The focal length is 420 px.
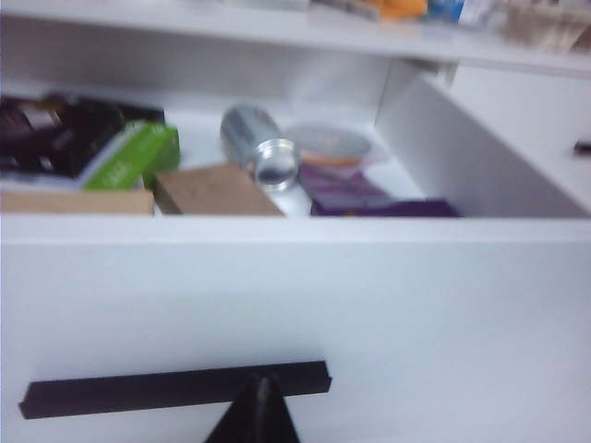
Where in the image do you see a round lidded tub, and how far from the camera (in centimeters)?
(329, 144), 53.8 centimeters

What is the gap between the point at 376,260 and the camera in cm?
19.4

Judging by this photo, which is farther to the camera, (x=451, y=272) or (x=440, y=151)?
(x=440, y=151)

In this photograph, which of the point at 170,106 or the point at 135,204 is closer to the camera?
the point at 135,204

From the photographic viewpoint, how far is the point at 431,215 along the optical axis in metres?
0.413

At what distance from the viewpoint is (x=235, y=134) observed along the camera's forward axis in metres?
0.462

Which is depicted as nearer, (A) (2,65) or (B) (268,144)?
(B) (268,144)

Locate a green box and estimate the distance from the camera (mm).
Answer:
[129, 160], 375 mm

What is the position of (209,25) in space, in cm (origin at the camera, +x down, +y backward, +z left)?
(-19.9, -42.5, 9.5)

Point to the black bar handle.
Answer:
(175, 388)

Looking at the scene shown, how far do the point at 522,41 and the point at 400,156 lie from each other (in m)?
0.213

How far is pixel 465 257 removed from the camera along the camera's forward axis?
0.204 metres

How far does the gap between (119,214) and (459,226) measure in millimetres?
210

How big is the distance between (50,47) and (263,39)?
27.7cm

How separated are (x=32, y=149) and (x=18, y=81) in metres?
0.271

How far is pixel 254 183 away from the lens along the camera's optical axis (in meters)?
0.409

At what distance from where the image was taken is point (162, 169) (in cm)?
41.5

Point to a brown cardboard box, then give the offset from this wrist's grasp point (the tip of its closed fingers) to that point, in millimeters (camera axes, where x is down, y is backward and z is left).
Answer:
(213, 190), offset (-68, -292, 73)

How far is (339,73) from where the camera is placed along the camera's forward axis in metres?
0.588

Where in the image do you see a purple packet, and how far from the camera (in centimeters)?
(369, 196), 43.9 centimeters

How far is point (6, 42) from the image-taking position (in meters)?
0.499

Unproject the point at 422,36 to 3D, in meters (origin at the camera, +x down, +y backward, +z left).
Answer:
(-0.221, -0.500, -0.141)
